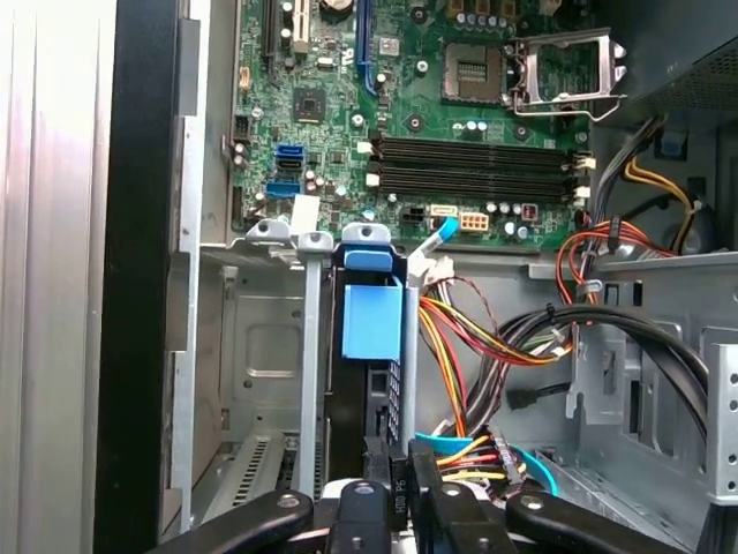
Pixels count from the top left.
Q1. Is it the case that point 307,112 is closer to the camera than the spot seen at 371,321?
A1. No

Q2. Tell me if point 560,438 is beyond 32 inches from the camera.
A2. No

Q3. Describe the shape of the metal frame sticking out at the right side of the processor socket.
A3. It is a roughly rectangular open frame with a large gap in the middle.

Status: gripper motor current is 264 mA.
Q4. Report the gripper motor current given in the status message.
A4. 264 mA

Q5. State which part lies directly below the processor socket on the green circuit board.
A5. The long black memory slots are below the processor socket.

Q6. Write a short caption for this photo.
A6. Robot gripper reaching into an open desktop computer

